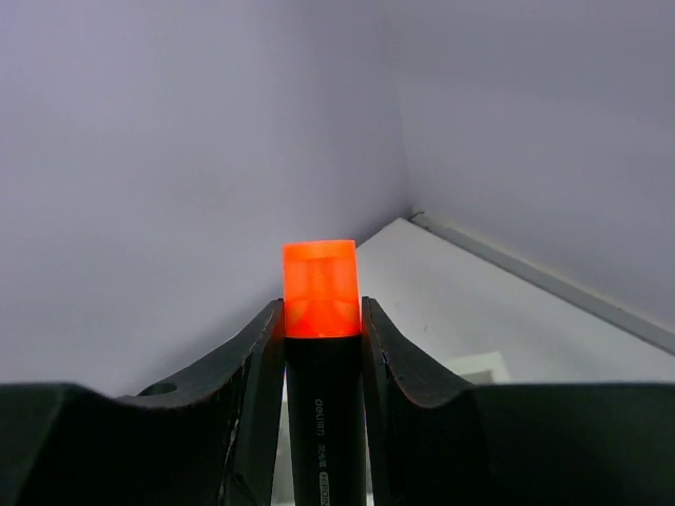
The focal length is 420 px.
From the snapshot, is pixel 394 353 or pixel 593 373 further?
pixel 593 373

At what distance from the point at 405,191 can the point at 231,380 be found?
62.5 cm

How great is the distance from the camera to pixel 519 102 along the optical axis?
44.4 cm

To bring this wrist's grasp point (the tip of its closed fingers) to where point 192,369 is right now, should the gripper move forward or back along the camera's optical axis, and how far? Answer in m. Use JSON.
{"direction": "back", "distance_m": 0.061}

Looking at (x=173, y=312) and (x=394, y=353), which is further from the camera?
(x=173, y=312)

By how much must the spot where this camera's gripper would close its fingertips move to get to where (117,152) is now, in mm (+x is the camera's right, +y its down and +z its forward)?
(-210, -120, 251)

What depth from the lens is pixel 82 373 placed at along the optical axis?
47.1 centimetres

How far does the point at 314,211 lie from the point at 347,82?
172 millimetres

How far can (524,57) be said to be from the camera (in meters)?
0.411

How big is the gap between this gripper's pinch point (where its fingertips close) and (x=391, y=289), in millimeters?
423

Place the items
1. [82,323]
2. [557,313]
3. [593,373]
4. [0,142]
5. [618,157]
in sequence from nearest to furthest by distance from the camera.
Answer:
[0,142] < [618,157] < [593,373] < [82,323] < [557,313]

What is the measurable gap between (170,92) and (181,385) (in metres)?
0.402

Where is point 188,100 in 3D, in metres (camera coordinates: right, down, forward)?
(-0.153, -0.158, 0.420)

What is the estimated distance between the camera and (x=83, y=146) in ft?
1.252

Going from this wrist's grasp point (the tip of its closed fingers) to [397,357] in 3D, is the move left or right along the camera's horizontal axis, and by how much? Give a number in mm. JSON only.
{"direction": "right", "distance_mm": 18}

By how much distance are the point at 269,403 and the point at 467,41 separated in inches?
18.58

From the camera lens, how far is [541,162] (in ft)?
1.524

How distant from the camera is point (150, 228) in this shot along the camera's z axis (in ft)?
1.478

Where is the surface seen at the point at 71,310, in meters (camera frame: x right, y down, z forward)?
(-0.283, 0.057, 0.435)

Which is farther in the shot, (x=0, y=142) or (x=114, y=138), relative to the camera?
(x=114, y=138)

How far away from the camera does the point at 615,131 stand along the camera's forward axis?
382 millimetres

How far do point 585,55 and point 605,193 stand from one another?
13.9 cm

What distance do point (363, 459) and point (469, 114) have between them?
467mm

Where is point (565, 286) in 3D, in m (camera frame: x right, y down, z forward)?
(0.286, 0.038, 0.523)

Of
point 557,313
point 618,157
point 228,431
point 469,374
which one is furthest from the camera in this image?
point 557,313

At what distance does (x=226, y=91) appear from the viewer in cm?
43.9

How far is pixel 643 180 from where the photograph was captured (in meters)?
0.386
